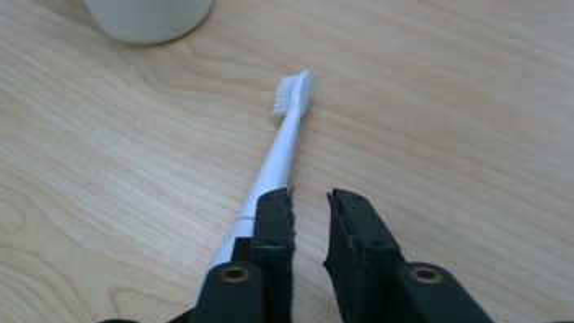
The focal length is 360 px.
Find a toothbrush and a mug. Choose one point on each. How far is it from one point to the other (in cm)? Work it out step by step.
Toothbrush: pixel (294, 92), depth ≈ 16.3 cm
Mug: pixel (137, 20), depth ≈ 18.3 cm
Gap across the image ≈ 9.1 cm
Depth gap = 18.3 − 16.3 = 2.0 cm
Total distance = √(gap across the image² + depth gap²) = √(9.1² + 2.0²) = 9.3 cm
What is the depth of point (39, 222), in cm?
14.9
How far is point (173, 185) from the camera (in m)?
0.155
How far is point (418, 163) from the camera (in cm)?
15.4
